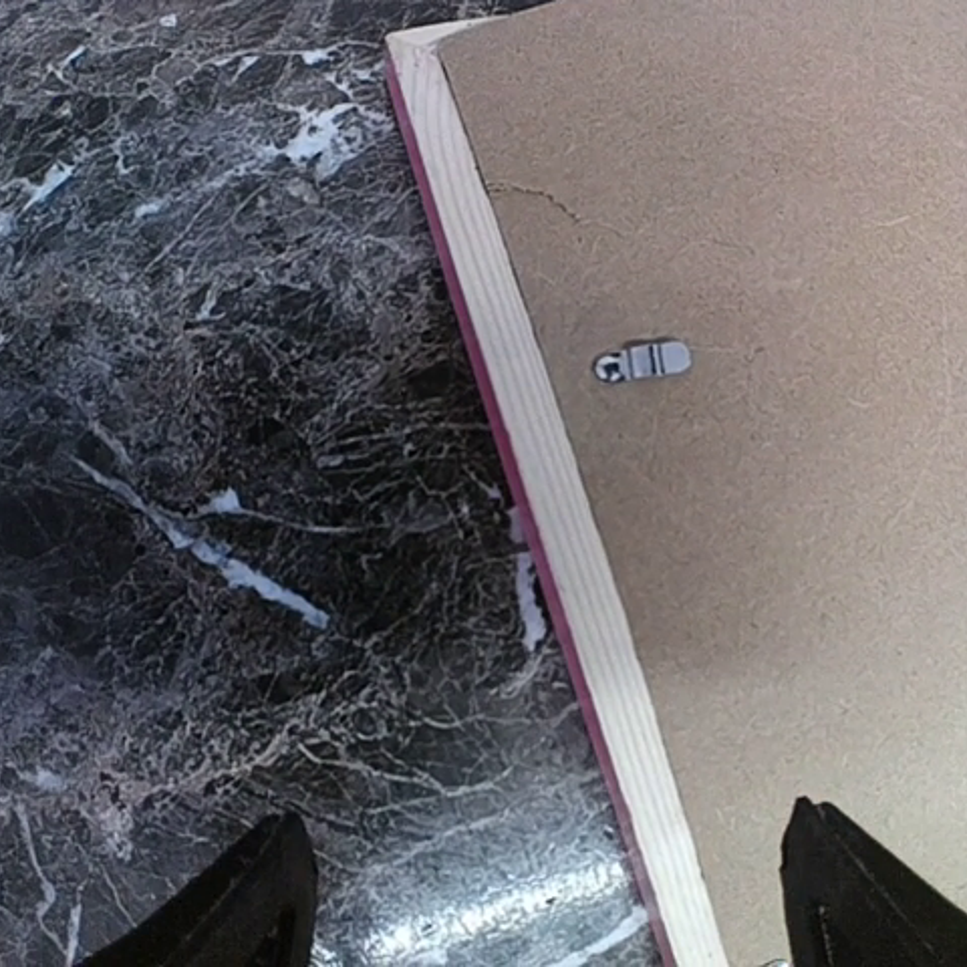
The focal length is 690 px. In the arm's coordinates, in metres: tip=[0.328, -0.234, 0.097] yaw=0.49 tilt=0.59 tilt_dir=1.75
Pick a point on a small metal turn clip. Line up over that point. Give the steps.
Small metal turn clip: at (643, 363)
Where the gripper would land: (485, 737)
Error right in the image ~ 0.041 m
Error up in the image ~ 0.097 m
Image right, in the arm's axes = (cos(yaw), sin(yaw)) = (cos(0.49), sin(0.49)) = (0.882, 0.471)
Image up, in the arm's axes = (-sin(yaw), cos(yaw)) = (-0.471, 0.882)
Move = error right * image right + error up * image up = 0.041 * (0.882, 0.471) + 0.097 * (-0.471, 0.882) = (-0.010, 0.105) m
New position = tip + move = (0.328, -0.234) + (-0.010, 0.105) = (0.318, -0.129) m
Distance to move = sqrt((-0.010)**2 + 0.105**2) = 0.105 m
Lined up already (within 0.02 m)? 0.105 >= 0.02, so no
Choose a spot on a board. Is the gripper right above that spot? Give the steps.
Board: at (875, 403)
Where the gripper would land: (485, 737)
Error right in the image ~ 0.112 m
Error up in the image ~ 0.090 m
Image right, in the arm's axes = (cos(yaw), sin(yaw)) = (cos(0.49), sin(0.49)) = (0.882, 0.471)
Image up, in the arm's axes = (-sin(yaw), cos(yaw)) = (-0.471, 0.882)
Move = error right * image right + error up * image up = 0.112 * (0.882, 0.471) + 0.090 * (-0.471, 0.882) = (0.056, 0.132) m
New position = tip + move = (0.328, -0.234) + (0.056, 0.132) = (0.384, -0.102) m
Distance to move = sqrt(0.056**2 + 0.132**2) = 0.143 m
Lined up (within 0.02 m)? 0.143 >= 0.02, so no
